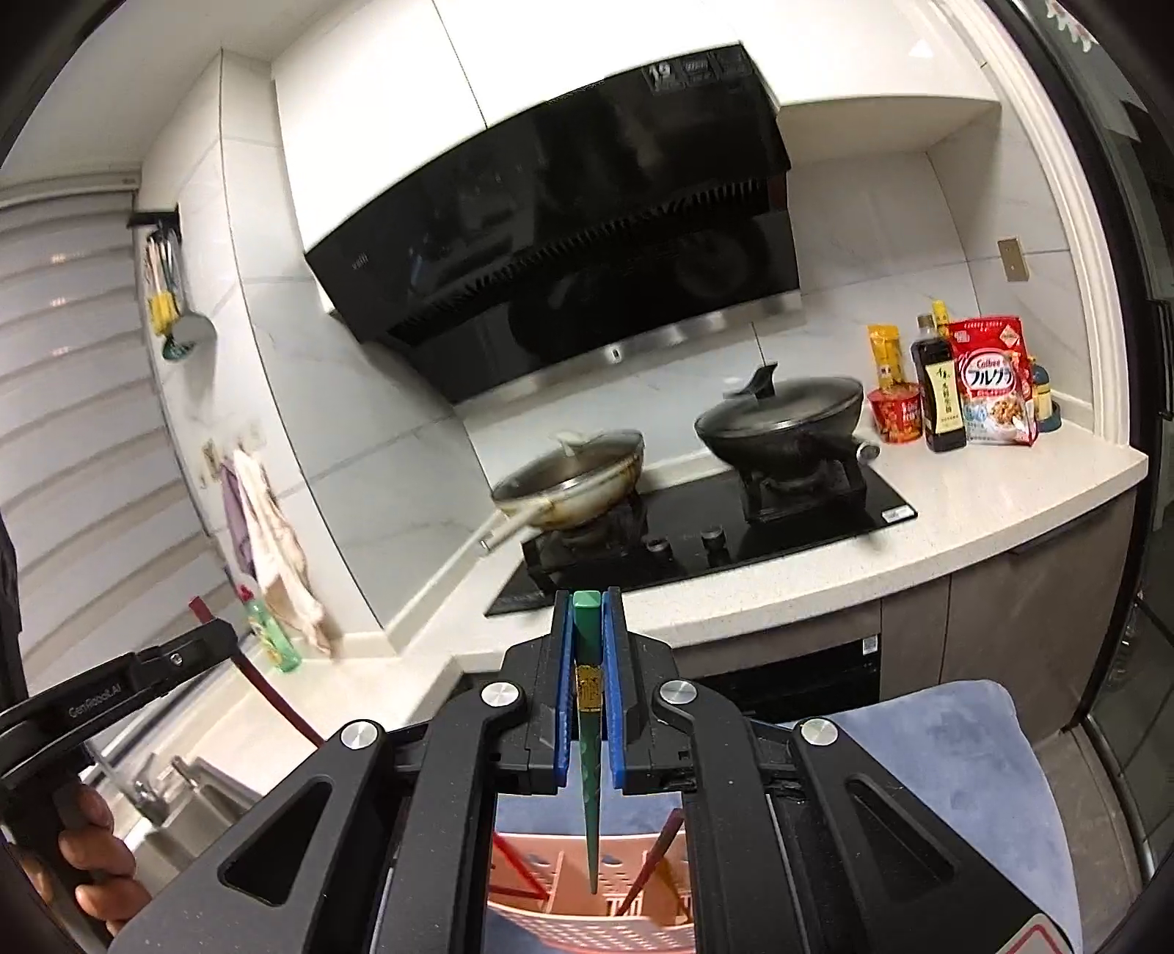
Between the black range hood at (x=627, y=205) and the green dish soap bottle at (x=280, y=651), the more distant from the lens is the green dish soap bottle.
